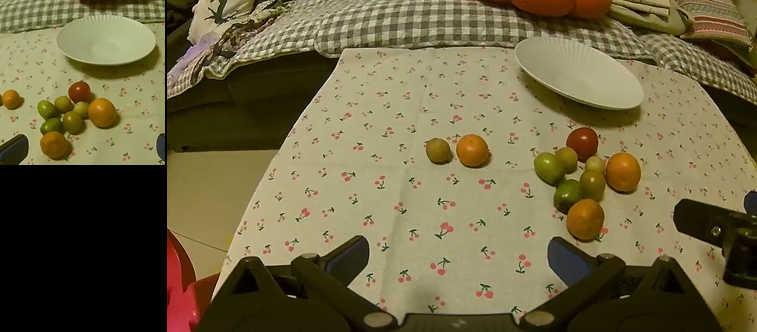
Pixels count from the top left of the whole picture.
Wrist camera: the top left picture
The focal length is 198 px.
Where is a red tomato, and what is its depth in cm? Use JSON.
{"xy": [79, 91], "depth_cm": 32.1}
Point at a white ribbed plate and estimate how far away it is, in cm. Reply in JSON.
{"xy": [106, 30], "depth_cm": 48.0}
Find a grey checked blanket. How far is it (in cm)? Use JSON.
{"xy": [45, 9], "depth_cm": 54.8}
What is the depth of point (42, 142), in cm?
25.4
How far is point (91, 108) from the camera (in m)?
0.290
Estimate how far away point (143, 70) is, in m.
0.385
